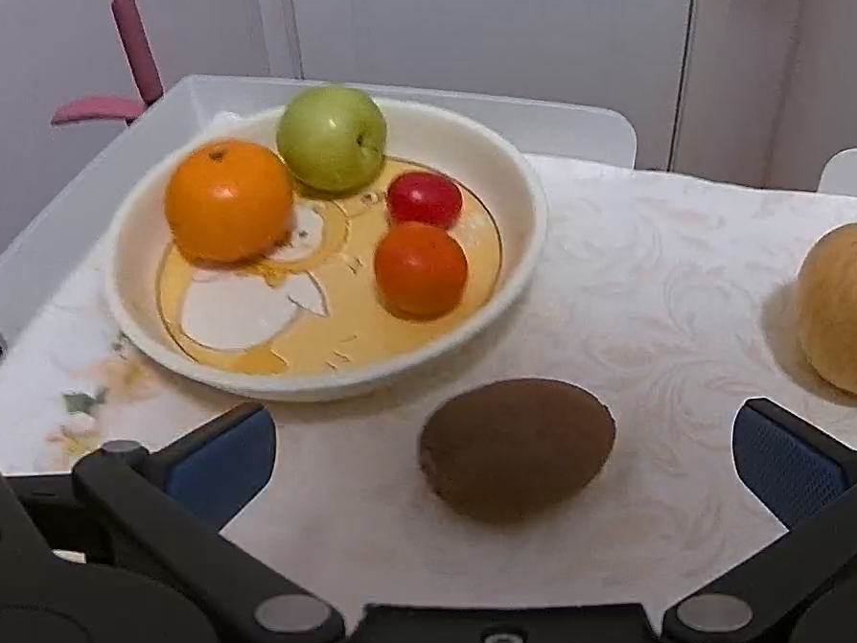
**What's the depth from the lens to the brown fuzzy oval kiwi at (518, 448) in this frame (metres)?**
~0.222 metres

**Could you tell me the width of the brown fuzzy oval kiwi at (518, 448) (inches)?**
~1.9 inches

